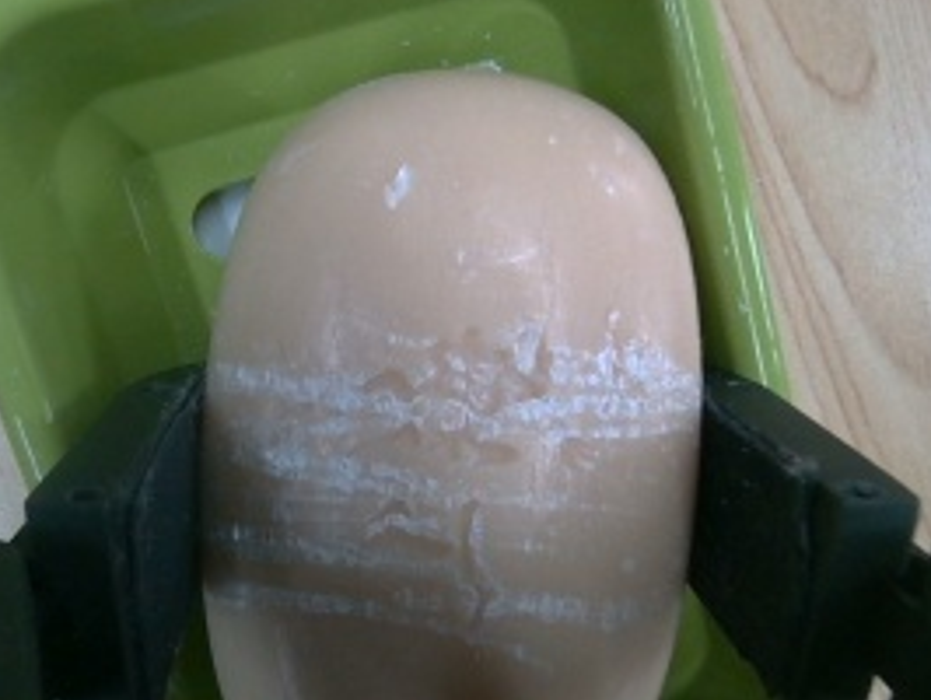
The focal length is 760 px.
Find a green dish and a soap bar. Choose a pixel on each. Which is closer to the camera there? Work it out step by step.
Green dish: at (113, 89), depth ~ 9.9 cm
Soap bar: at (453, 372), depth ~ 7.3 cm
Comparison: 7.3 < 9.9
Answer: soap bar
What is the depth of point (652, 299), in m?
0.08
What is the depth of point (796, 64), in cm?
12.6
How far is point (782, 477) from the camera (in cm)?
7.2
